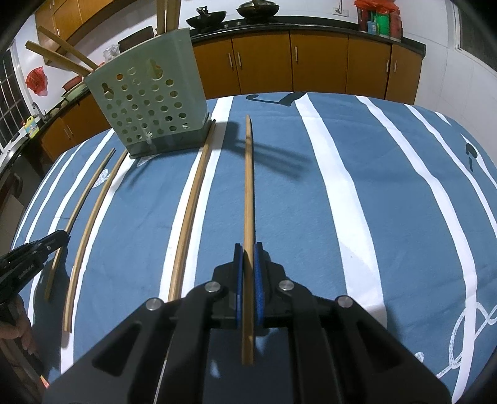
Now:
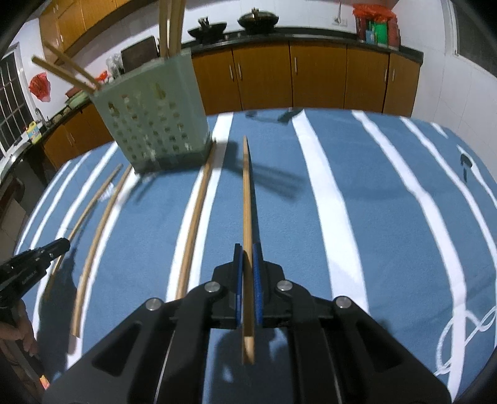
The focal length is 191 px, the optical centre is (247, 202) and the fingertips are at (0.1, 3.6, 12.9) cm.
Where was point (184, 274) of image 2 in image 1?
[180, 259]
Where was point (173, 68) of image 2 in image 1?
[170, 42]
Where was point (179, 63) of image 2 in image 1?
[176, 37]
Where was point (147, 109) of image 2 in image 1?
[142, 88]
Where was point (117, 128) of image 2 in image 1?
[112, 110]
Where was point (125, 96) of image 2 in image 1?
[119, 75]
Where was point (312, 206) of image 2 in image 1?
[320, 187]
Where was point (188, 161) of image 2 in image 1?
[185, 143]
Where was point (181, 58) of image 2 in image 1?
[178, 32]
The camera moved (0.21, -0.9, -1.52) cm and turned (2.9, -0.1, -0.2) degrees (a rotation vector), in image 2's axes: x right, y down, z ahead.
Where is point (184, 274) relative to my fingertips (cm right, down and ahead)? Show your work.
In image 1: (180, 259)
Lens distortion: small
Corrected for the turn = (180, 259) rotated by (-2.9, 0.1, 0.2) degrees = (179, 269)
Parallax in x = 179 − 184 = -5 px, too small to triangulate
Depth by eye ≈ 14.6 cm
Right of the camera ≈ -5.2 cm
Down from the camera ≈ 6.0 cm
From the fingertips = (right, down, depth) − fingertips = (-5.2, 6.0, 14.6) − (0.1, 3.6, 12.9) = (-5.3, 2.4, 1.7) cm
Would the fingertips close on that exact spot? no
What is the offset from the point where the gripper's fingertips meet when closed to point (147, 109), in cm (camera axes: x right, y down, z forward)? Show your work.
In image 1: (142, 88)
Lens distortion: too large to triangulate
Depth by eye ≈ 17.6 cm
Right of the camera ≈ -11.3 cm
Down from the camera ≈ -10.5 cm
From the fingertips = (right, down, depth) − fingertips = (-11.3, -10.5, 17.6) − (0.1, 3.6, 12.9) = (-11.4, -14.1, 4.7) cm
Would the fingertips close on that exact spot? no
